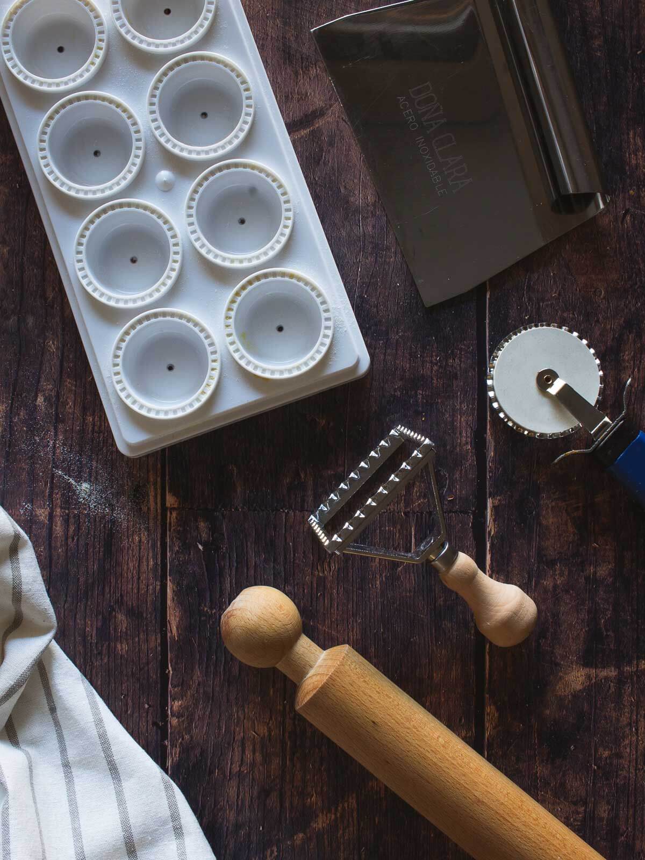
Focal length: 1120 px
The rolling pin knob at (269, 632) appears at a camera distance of 53.8 centimetres.
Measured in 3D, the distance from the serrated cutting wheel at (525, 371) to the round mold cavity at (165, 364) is 18.8 centimetres.
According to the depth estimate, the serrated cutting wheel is 58.9 centimetres from the camera.
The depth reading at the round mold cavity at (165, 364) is 57.9 centimetres.
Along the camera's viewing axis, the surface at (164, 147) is 56.4 centimetres out.
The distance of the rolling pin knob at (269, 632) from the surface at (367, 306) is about 18.1 centimetres.
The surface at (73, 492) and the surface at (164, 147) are 18.6 centimetres apart.
